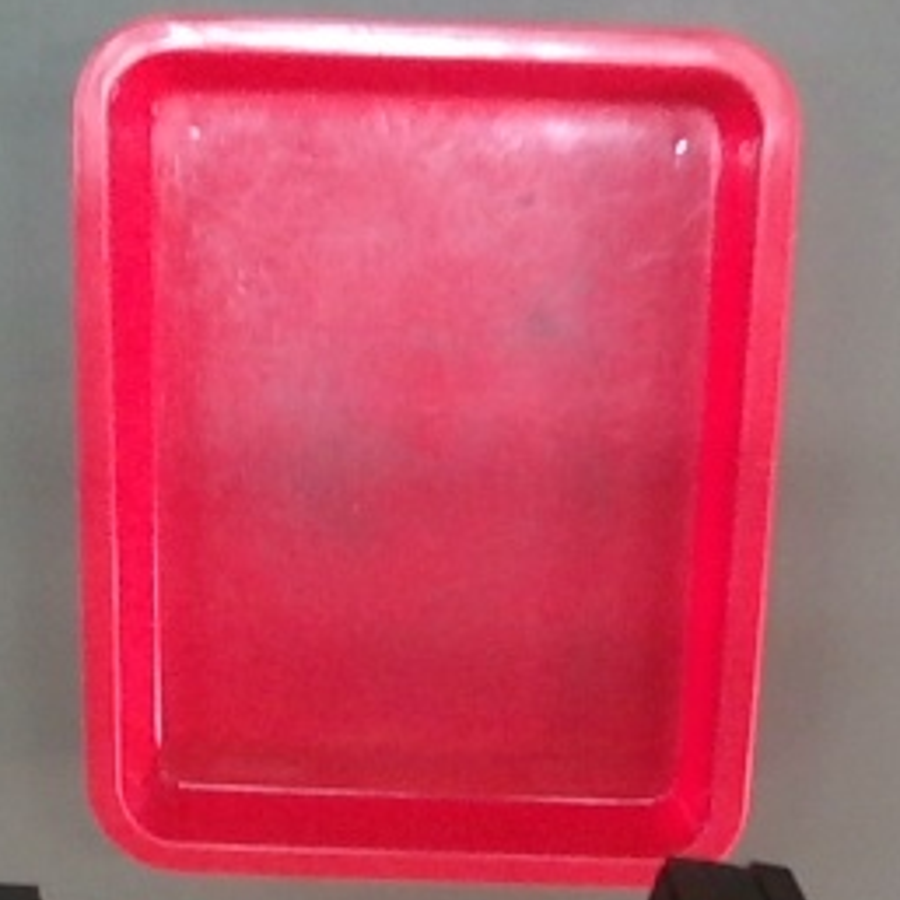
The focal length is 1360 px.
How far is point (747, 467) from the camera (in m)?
0.519
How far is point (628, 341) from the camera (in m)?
0.532
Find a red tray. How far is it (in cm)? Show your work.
Pixel: (435, 288)
Opposite edges: (414, 874), (440, 27)
Apparent size = sqrt((440 - 414)**2 + (874 - 27)**2) = 847 px
Physical size ~ 32.9 cm
Depth = focal length * physical size / apparent size = 1360 * 32.9 / 847 = 52.8 cm
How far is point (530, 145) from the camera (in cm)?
51.8
